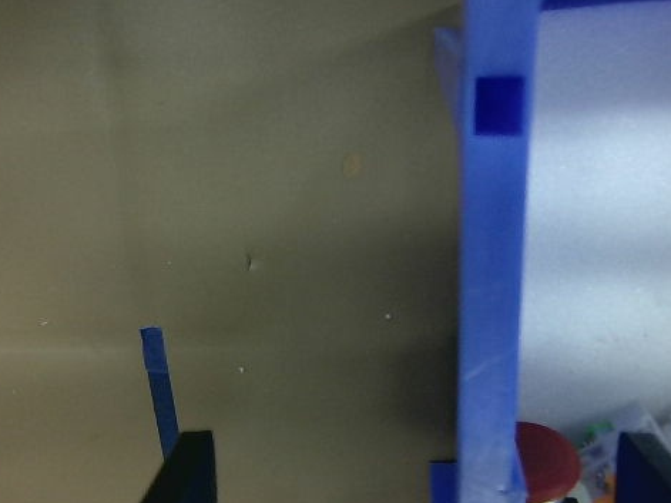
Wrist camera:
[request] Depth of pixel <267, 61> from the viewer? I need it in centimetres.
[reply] Estimated at 24.8 centimetres.
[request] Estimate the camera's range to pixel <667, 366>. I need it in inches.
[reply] Roughly 9.8 inches from the viewpoint.
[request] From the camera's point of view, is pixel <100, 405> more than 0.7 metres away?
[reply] Nope
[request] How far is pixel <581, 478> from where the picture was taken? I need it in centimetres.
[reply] I'd say 24.1 centimetres.
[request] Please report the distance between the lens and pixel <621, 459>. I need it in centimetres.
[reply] I'd estimate 13.7 centimetres.
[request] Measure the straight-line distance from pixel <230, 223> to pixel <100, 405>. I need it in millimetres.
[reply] ~113 millimetres
